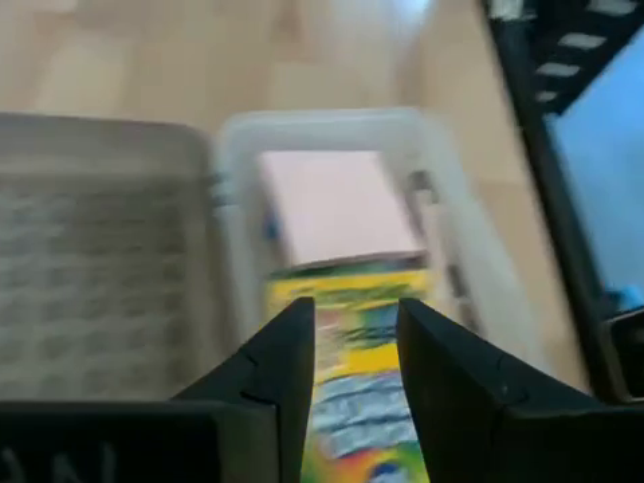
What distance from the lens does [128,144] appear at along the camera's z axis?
24.8 centimetres

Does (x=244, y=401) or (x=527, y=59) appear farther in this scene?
(x=527, y=59)

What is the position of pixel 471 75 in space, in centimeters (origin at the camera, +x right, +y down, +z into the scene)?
(12.2, -13.6, 35.6)

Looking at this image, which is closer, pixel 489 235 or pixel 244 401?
pixel 244 401

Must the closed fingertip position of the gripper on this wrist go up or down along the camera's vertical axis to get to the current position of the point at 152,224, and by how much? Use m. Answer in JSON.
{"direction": "up", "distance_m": 0.029}

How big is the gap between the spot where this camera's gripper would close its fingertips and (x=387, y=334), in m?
0.073

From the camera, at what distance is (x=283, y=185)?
0.796 feet

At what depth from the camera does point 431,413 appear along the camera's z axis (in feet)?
0.268

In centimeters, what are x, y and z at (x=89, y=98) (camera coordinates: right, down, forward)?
(-14.7, -9.1, 27.2)

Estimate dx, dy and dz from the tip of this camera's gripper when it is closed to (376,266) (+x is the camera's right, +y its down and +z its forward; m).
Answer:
(0.016, -0.009, 0.090)

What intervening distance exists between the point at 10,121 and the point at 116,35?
4.02 inches

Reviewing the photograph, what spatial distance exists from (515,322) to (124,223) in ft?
0.737

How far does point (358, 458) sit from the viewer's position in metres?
0.154

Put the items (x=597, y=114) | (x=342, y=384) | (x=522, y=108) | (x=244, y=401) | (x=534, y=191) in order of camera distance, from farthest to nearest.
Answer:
(x=597, y=114), (x=522, y=108), (x=534, y=191), (x=342, y=384), (x=244, y=401)

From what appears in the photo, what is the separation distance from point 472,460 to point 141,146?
241 millimetres

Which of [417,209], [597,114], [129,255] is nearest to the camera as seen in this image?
[129,255]

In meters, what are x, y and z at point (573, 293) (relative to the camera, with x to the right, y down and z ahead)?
(0.155, 0.032, 0.268)

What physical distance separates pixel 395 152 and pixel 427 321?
0.739 ft

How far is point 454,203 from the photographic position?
28.7 cm

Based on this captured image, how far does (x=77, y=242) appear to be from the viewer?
212 millimetres

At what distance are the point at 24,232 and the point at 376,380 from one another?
17.8cm

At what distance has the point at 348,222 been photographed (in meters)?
0.239

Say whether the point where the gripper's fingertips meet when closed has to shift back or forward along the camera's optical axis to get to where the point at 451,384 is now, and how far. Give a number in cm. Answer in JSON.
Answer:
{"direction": "back", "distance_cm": 3.7}

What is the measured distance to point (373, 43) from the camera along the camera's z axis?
353 millimetres

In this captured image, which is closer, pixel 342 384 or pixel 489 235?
pixel 342 384

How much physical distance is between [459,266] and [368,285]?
9.6 cm

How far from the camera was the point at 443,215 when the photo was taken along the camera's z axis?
280 mm
